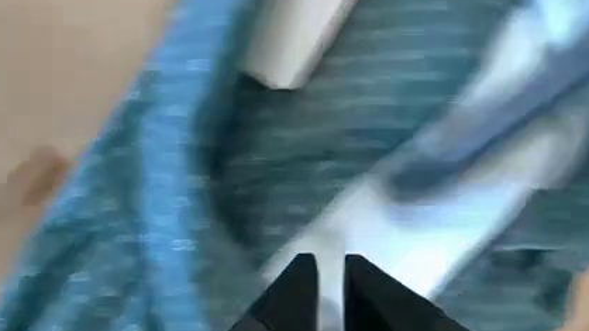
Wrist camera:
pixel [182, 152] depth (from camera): 137 millimeters
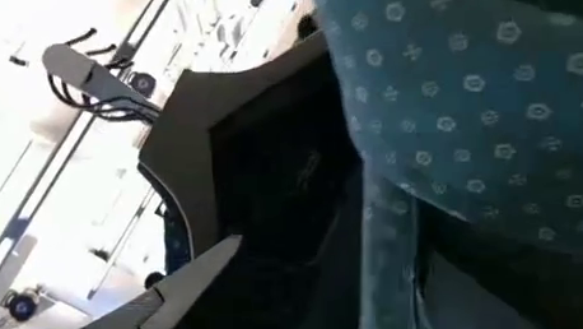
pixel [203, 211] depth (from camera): 263 millimeters
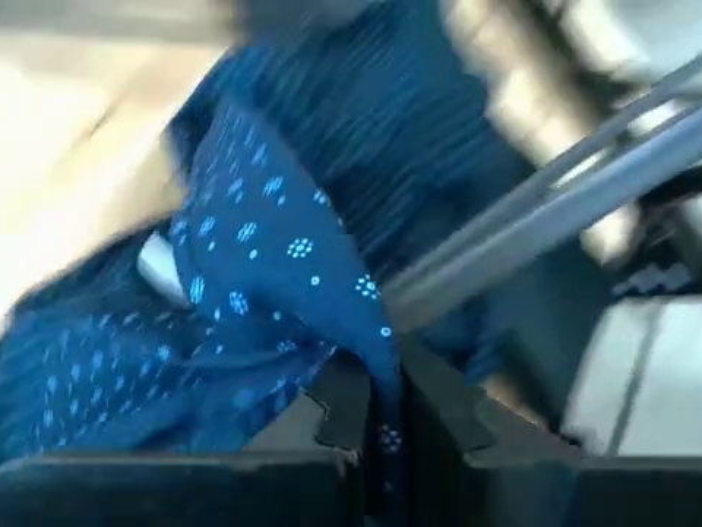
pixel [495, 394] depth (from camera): 532 millimeters
